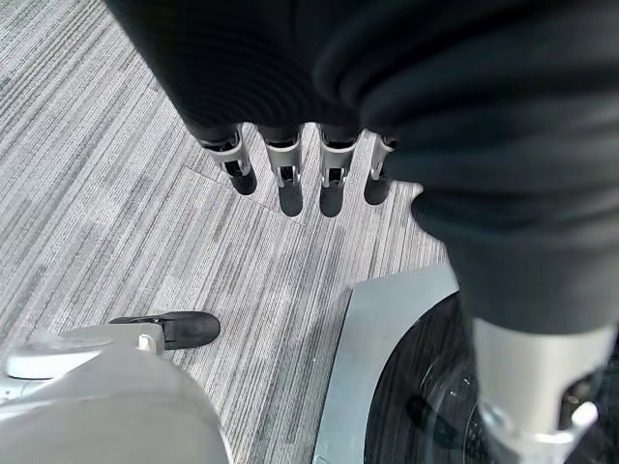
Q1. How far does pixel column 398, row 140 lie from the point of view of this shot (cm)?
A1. Its depth is about 6.8 centimetres.

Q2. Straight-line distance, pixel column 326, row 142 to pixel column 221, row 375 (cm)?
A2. Just about 53.8 centimetres.

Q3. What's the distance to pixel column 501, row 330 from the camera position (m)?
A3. Roughly 0.072 metres.

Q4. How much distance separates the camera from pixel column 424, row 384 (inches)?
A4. Looks like 17.0 inches.

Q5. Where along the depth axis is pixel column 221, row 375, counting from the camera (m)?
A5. Pixel column 221, row 375 sits about 0.551 metres away.

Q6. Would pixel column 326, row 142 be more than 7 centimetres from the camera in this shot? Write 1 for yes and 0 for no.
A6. 1

